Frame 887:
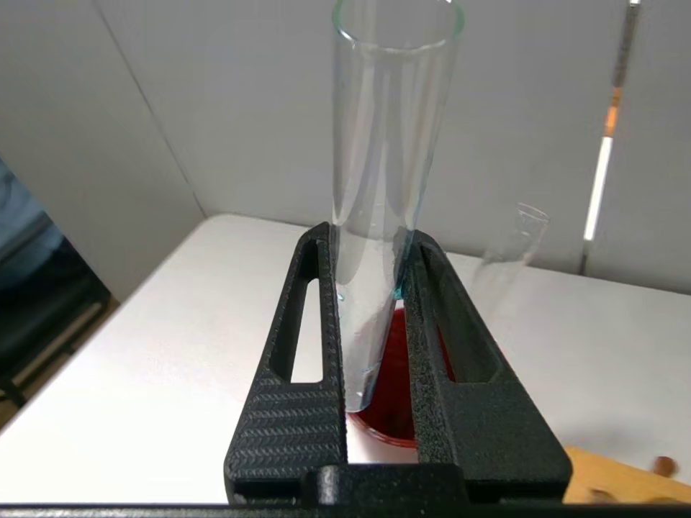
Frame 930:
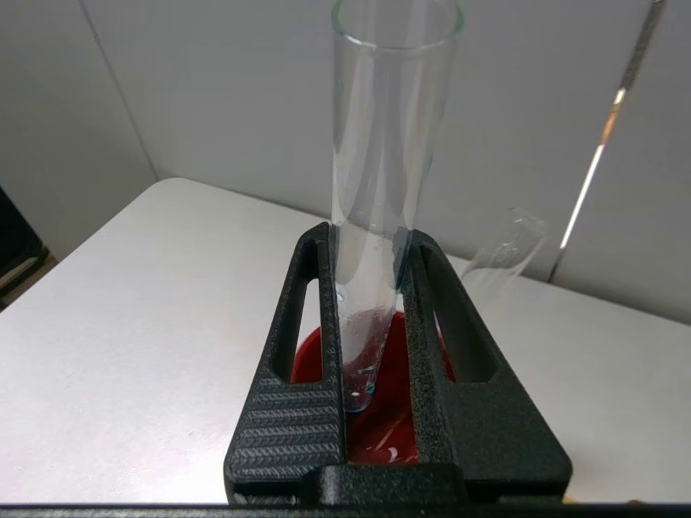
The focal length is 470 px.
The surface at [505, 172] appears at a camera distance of 32.4 cm.
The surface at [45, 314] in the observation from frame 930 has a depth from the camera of 37.2 cm.
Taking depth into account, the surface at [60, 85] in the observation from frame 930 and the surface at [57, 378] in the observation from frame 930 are 32.4 cm apart.
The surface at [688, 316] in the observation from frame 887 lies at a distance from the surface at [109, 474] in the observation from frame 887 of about 43.0 cm.
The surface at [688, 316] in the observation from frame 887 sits 33.5 cm from the camera.
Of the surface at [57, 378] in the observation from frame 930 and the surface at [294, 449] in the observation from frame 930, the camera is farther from the surface at [57, 378] in the observation from frame 930.
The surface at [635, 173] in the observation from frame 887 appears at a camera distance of 31.1 cm.
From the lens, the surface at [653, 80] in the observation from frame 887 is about 27.1 cm away.
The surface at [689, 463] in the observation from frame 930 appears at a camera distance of 26.9 cm.
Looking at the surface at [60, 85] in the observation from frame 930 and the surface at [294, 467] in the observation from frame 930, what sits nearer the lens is the surface at [294, 467] in the observation from frame 930.
